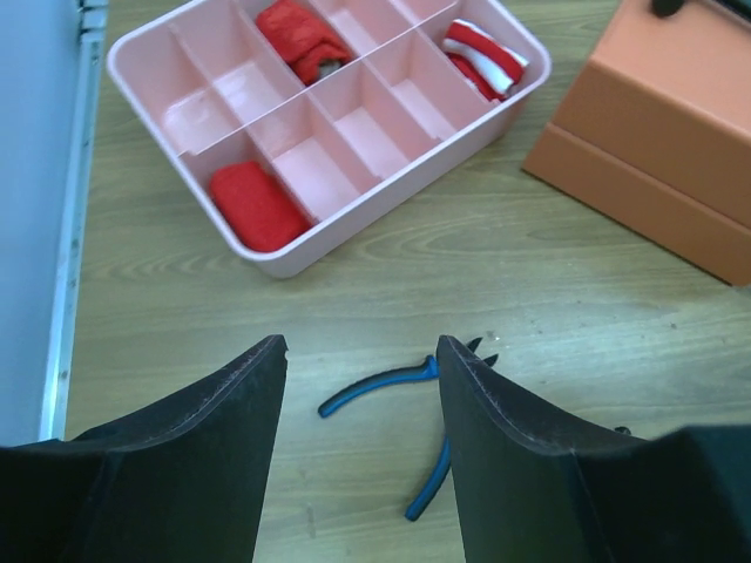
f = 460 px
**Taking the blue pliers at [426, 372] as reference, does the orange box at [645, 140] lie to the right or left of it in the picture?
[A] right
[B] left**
A

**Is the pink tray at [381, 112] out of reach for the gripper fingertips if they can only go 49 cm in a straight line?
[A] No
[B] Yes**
A

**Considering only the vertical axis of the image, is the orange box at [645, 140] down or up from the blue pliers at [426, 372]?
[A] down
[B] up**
B

